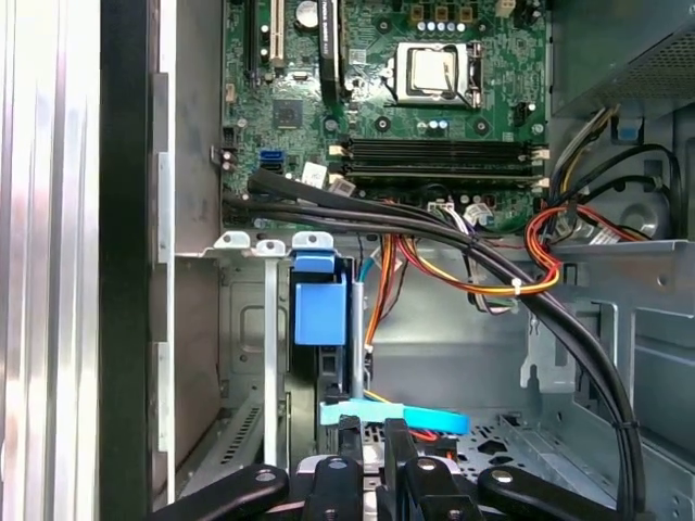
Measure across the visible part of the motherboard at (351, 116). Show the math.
True size ≈ 24.7 cm
Edges: (223, 116), (545, 116)
Size in pixels = 545 - 223 = 322 px
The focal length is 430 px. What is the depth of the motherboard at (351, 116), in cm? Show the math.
Distance = focal length × true size / size in pixels = 430 × 24.7 / 322 = 33.0 cm
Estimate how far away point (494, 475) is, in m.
0.10
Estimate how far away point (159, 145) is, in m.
0.17
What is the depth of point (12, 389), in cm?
34.1
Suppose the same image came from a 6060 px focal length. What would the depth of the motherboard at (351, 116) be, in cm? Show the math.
Distance = focal length × true size / size in pixels = 6060 × 24.7 / 322 = 464.9 cm
